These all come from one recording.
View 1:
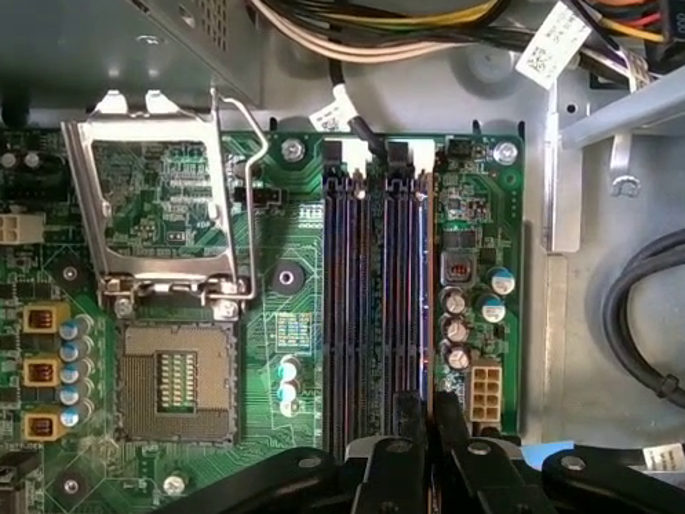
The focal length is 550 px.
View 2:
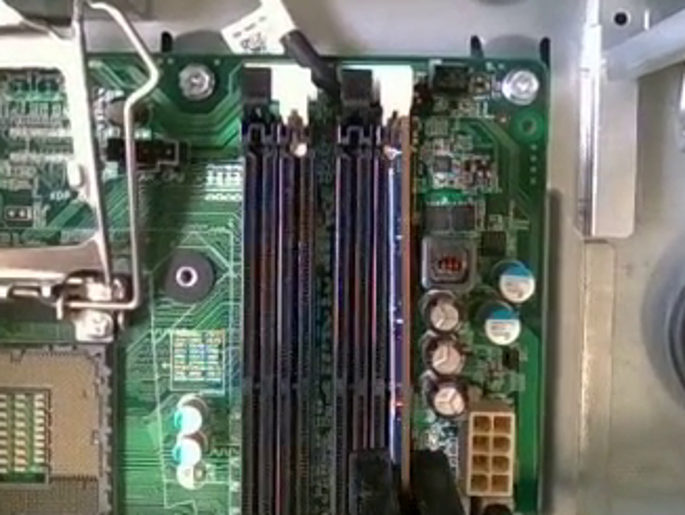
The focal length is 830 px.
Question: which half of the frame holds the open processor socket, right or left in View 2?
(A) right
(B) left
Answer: (B)

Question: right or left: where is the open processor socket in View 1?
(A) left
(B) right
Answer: (A)

